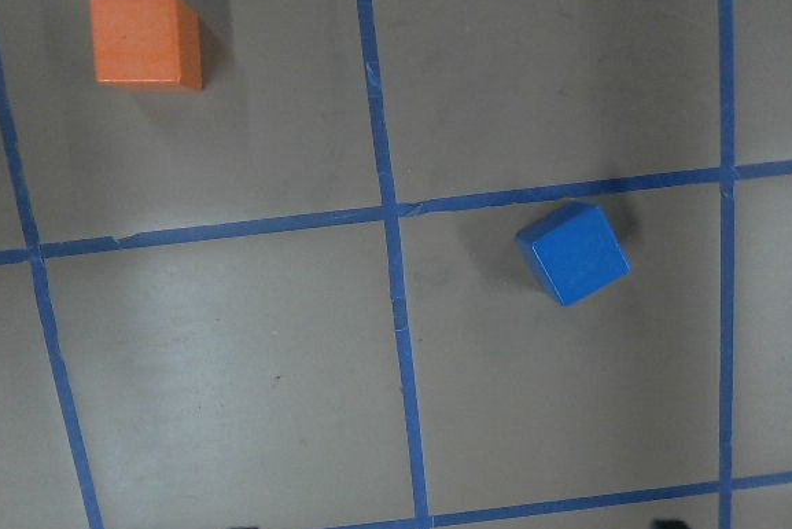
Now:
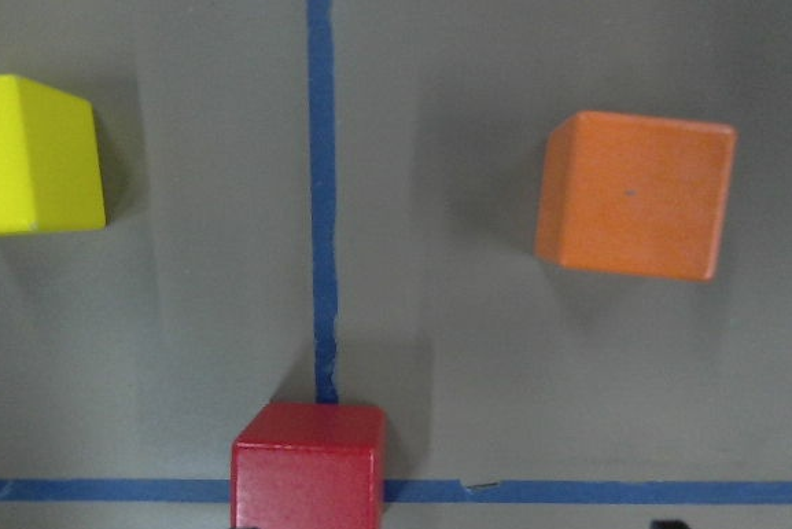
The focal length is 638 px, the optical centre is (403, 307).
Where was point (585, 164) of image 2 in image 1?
[97, 24]
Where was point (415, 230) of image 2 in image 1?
[53, 83]
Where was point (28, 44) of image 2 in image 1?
out of view
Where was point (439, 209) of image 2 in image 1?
[65, 68]
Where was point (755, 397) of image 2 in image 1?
[276, 164]
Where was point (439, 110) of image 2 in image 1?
[53, 7]
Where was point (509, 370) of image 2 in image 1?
[127, 163]
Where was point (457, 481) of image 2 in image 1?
[110, 237]
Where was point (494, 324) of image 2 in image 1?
[113, 136]
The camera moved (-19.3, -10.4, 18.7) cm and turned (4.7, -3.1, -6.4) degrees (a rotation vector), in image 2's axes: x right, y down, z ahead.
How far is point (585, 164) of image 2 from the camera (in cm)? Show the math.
In image 1: (97, 24)
Lens distortion: small
Corrected for the turn = (97, 24) rotated by (-4.7, 3.1, 6.4) degrees = (176, 62)
Shift in x = 176 - 585 = -409 px
Pixels from centre = 176 - 403 = -227 px
Depth = (focal length * move right - pixels from centre * move ahead) / shift = (638 * (-19.3) - (-227) * 18.7) / (-409) = (-12313.4 - (-4244.9)) / (-409) = -8068.5 / (-409) = 19.7 cm
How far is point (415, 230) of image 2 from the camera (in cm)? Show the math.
In image 1: (53, 83)
Lens distortion: small
Corrected for the turn = (53, 83) rotated by (-4.7, 3.1, 6.4) degrees = (128, 112)
Shift in x = 128 - 415 = -287 px
Pixels from centre = 128 - 403 = -275 px
Depth = (focal length * move right - pixels from centre * move ahead) / shift = (638 * (-19.3) - (-275) * 18.7) / (-287) = (-12313.4 - (-5142.5)) / (-287) = -7170.9 / (-287) = 25.0 cm
